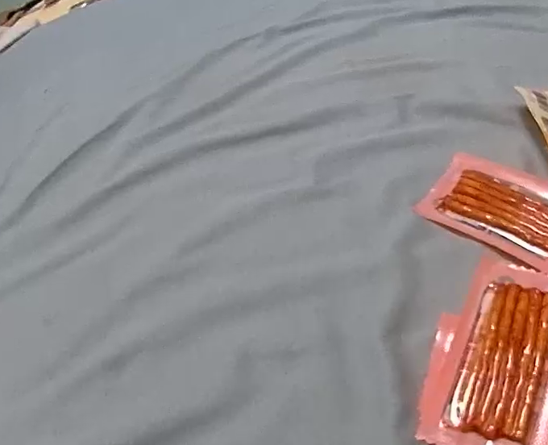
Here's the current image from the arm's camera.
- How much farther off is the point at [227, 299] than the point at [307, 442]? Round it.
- 7 cm
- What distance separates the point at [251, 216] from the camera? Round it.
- 35 cm
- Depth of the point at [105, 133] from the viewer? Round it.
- 47 cm
